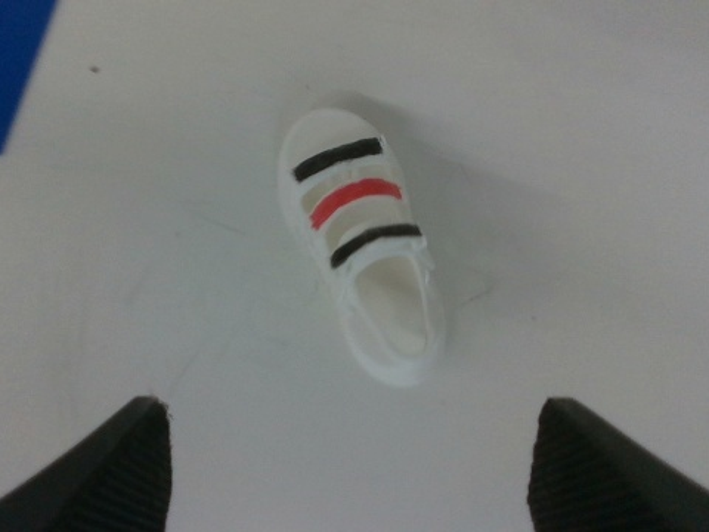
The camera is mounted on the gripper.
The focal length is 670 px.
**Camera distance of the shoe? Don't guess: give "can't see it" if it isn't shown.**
Roughly 272 mm.

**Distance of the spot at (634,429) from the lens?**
Roughly 329 mm.

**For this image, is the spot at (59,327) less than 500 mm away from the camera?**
Yes.

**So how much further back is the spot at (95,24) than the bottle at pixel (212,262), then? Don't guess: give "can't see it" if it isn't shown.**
can't see it

